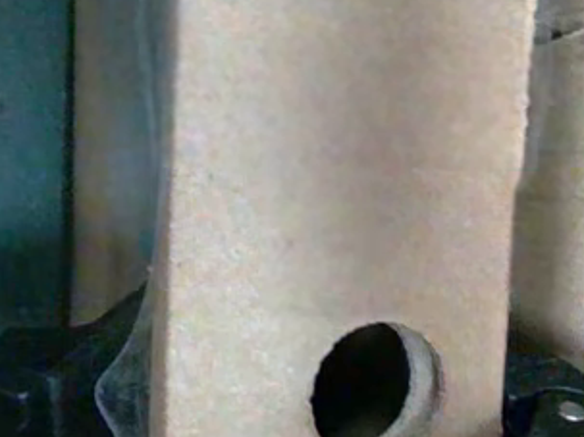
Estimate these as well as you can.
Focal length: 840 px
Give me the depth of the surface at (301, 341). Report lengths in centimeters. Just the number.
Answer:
10.6
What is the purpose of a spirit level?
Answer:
A spirit level is used to check whether a surface is perfectly horizontal or vertical.
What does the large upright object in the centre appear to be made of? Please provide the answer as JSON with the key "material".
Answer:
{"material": "cardboard"}
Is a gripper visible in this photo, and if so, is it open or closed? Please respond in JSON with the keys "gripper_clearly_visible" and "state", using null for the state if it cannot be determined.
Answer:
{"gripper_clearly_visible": false, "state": null}
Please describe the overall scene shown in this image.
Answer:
A tan, upright panel with a round hole near its bottom edge fills the middle of the view. Clear plastic film is visible along its left side, and further tan surfaces stand behind it on both sides. Dark objects lie in the lower corners, and a dark teal surface occupies the upper left.
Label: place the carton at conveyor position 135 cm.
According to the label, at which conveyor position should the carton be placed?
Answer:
The carton should be placed at conveyor position 135 cm.
